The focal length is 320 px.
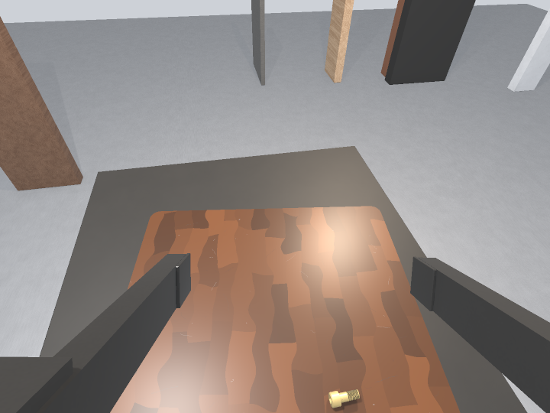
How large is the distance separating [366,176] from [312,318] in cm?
34.0

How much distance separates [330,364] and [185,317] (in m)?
0.20

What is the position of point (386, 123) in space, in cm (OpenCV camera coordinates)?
(76.1, -56.3, 219.2)

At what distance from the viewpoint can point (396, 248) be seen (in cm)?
53.0

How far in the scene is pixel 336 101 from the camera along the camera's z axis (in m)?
2.41

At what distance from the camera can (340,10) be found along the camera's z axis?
234.0 centimetres

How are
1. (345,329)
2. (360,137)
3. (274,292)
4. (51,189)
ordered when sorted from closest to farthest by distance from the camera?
(345,329) < (274,292) < (51,189) < (360,137)

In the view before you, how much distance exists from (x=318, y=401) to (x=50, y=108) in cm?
267.7

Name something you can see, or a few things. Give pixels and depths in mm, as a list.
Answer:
- bolt [342,397]: 362 mm

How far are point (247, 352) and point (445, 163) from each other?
1847 mm

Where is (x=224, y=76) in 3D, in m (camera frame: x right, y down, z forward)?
(-0.419, -1.085, 2.702)

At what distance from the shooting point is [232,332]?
1.398 ft

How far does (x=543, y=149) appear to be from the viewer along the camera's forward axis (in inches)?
78.45

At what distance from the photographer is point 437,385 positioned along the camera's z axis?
0.38 metres

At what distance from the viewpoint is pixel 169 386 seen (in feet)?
1.24

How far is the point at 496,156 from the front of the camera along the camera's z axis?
6.344 ft

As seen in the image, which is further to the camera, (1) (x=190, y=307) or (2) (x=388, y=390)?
(1) (x=190, y=307)

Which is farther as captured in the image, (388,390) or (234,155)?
(234,155)
